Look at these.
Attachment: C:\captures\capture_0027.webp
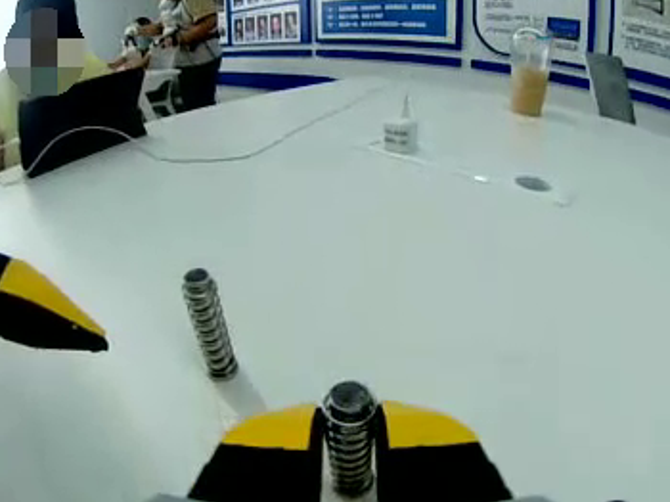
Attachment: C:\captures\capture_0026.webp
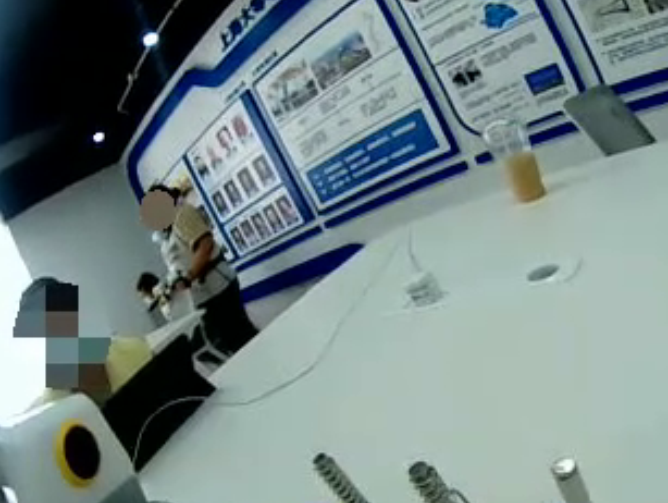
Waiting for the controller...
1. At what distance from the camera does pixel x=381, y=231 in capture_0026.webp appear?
2983 mm
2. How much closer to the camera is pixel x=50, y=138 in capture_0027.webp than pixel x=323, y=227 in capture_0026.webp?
2802 mm
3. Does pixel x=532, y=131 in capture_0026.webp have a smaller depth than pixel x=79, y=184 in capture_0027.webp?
no
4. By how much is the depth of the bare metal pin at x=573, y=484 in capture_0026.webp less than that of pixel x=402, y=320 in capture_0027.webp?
65 mm
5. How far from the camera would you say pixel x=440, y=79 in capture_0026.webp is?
2255 mm
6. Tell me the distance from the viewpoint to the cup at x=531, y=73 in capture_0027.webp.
643 mm
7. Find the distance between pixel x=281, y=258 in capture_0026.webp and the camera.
3733 mm
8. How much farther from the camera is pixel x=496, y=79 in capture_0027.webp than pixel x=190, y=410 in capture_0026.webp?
1195 mm
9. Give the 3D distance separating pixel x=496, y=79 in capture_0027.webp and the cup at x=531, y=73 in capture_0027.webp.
1538 mm
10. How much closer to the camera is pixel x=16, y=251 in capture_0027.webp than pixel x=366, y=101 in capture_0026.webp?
2304 mm
